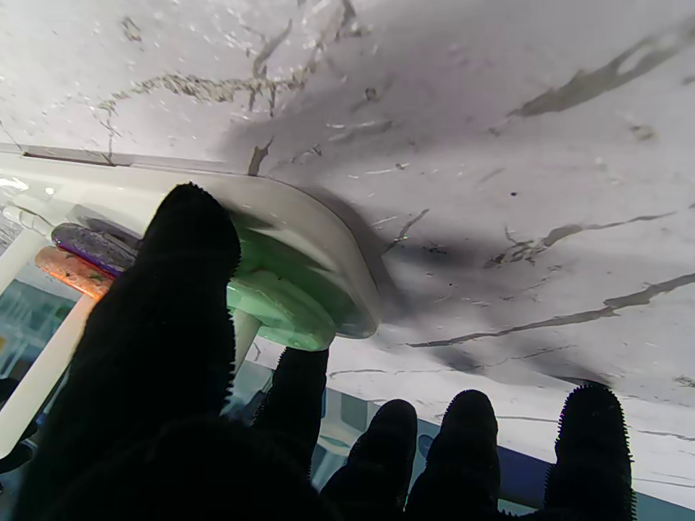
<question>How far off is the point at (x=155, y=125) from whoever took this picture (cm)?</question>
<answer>roughly 10.5 cm</answer>
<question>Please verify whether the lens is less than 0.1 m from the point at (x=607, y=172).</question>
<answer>yep</answer>
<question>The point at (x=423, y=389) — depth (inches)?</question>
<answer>roughly 9.2 in</answer>
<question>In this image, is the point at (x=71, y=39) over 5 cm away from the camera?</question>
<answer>yep</answer>
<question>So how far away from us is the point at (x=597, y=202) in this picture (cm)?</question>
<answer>roughly 6.9 cm</answer>
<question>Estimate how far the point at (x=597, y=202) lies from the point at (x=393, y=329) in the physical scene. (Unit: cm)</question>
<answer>roughly 10.6 cm</answer>
